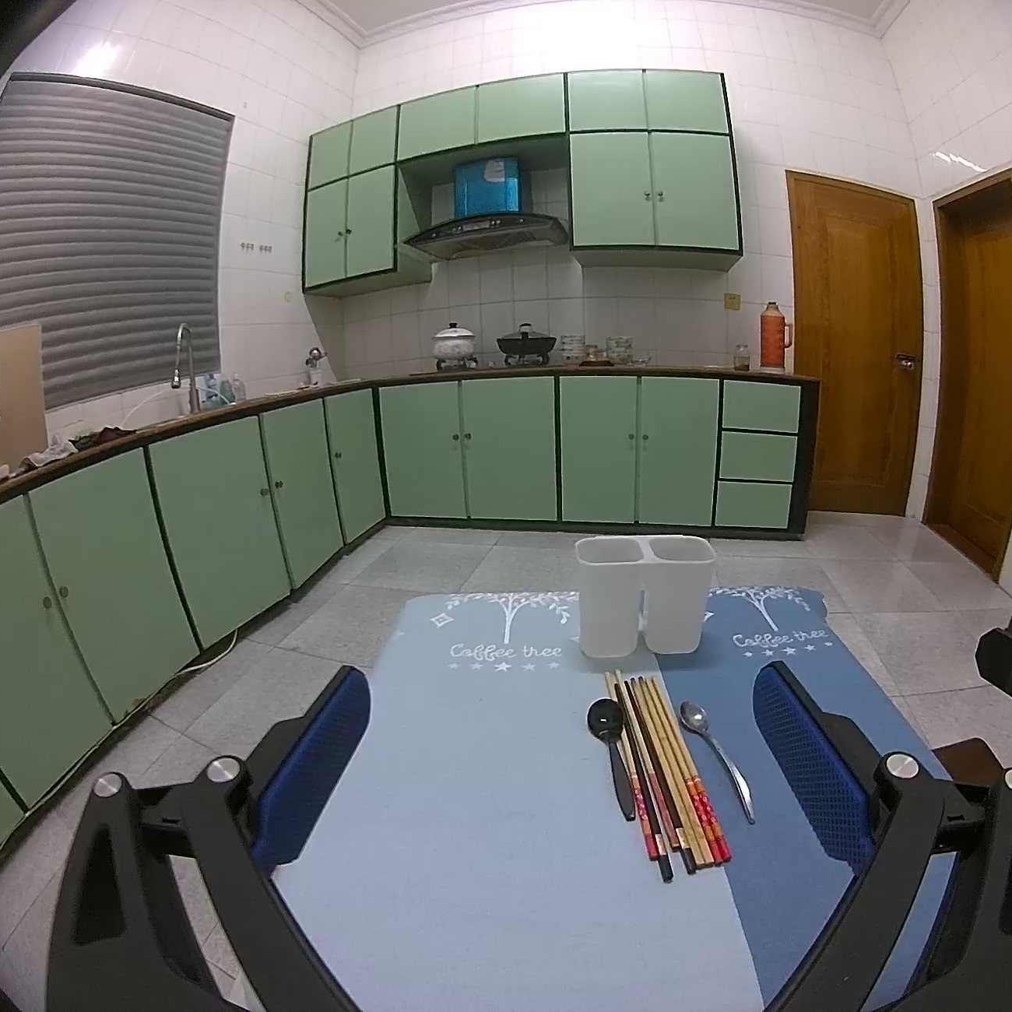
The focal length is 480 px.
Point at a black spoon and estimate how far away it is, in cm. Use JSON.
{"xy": [606, 715], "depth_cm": 42.6}
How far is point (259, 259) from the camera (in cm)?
179.8
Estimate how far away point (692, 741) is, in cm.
40.0
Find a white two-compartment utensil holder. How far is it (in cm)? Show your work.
Pixel: (662, 571)
Edge pixels: (579, 598), (707, 592)
Span in pixels = √((707 - 579)² + (598 - 592)²) = 128 px
Physical span ≈ 14.1 cm
Depth = focal length · physical span / span in pixels = 480 · 14.1 / 128 = 52.9 cm
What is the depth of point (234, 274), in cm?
166.3
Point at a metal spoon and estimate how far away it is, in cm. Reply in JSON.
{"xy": [693, 715], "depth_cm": 42.1}
